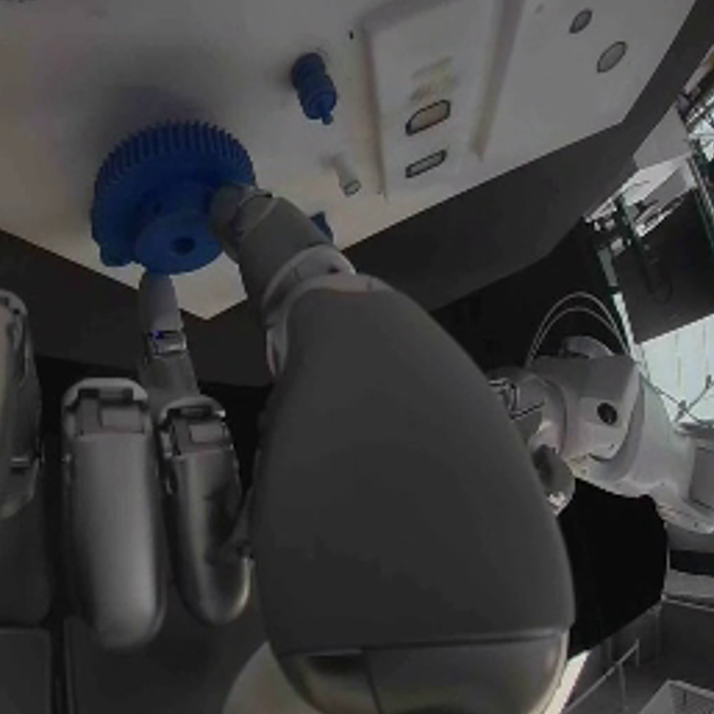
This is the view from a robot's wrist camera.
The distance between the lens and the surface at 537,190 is 0.343 meters.
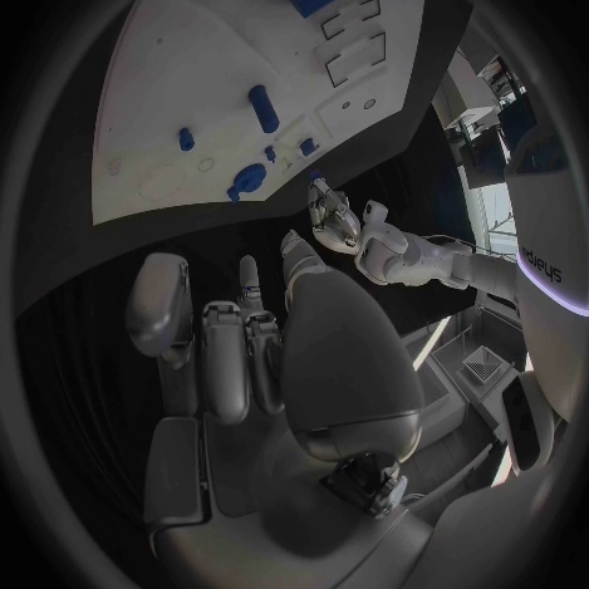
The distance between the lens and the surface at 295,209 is 0.727 meters.
